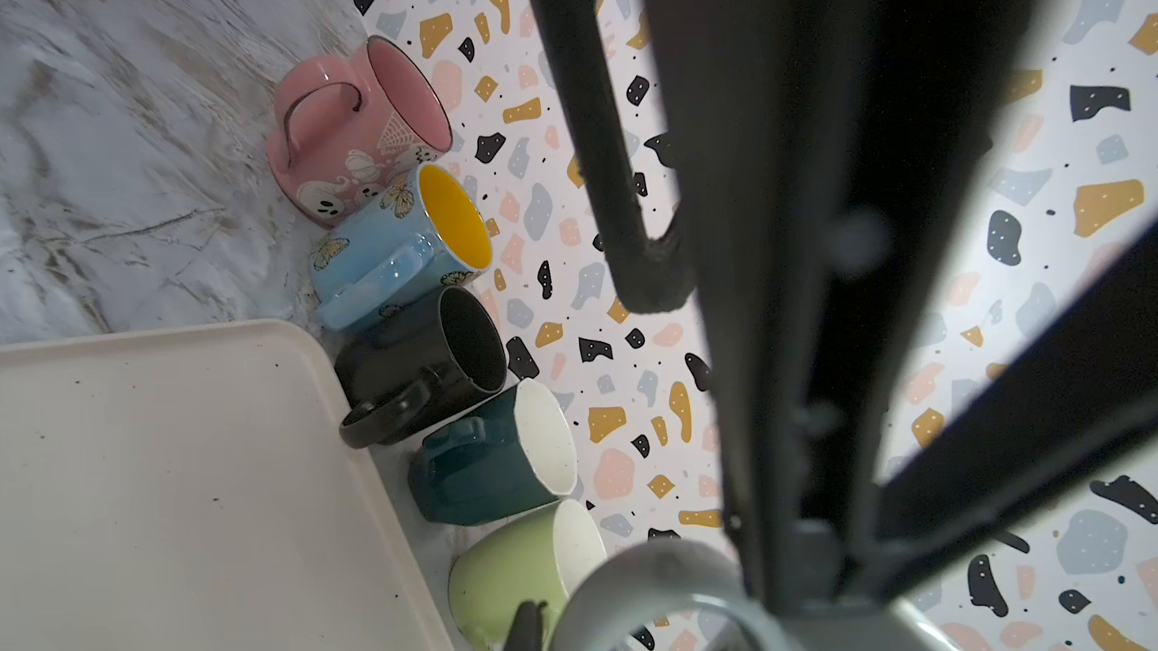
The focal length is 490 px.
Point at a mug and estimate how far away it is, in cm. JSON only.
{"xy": [360, 131], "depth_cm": 34.0}
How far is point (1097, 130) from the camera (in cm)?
42.7
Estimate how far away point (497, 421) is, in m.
0.328
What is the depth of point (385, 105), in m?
0.330
